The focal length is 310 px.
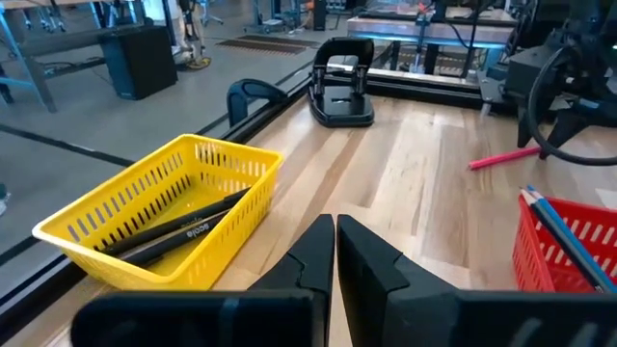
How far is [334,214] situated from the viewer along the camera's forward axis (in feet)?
0.98

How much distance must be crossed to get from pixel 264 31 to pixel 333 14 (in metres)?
1.32

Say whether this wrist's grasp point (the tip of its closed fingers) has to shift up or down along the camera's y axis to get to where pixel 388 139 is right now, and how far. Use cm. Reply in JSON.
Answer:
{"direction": "up", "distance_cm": 7.0}

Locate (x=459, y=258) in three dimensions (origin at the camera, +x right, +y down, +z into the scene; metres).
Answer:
(0.122, 0.068, 0.255)

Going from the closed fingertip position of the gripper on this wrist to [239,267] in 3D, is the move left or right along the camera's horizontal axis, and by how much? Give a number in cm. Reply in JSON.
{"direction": "left", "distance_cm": 6.6}

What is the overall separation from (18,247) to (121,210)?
1627mm

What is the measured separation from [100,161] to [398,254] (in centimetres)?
236.2

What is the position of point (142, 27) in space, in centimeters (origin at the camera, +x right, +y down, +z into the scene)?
(-160.2, -141.5, 294.2)

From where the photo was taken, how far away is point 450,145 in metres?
0.42

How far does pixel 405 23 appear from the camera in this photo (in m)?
1.43

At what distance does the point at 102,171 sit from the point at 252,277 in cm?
206.6

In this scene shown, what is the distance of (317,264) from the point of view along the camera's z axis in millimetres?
68

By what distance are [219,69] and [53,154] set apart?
2.13m

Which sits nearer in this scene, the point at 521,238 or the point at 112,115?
the point at 521,238

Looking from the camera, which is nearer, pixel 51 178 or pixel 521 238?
pixel 521 238

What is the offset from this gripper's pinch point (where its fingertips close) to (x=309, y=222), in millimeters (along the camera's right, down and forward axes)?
(-11, 24, 182)

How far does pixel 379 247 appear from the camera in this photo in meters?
0.08

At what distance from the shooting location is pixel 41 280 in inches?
8.30

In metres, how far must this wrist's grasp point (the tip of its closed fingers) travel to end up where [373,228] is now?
0.18

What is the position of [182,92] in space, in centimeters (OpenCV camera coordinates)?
(-127.0, -83.5, 308.7)

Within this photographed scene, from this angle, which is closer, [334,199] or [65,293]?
[65,293]

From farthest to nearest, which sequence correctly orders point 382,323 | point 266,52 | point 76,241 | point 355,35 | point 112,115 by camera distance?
point 266,52, point 112,115, point 355,35, point 76,241, point 382,323

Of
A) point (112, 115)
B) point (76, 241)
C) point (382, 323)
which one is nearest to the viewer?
point (382, 323)

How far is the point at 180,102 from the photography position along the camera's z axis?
2.84 meters

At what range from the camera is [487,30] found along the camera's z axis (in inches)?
51.71

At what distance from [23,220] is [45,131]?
115.1cm

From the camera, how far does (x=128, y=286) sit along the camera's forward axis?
209 millimetres
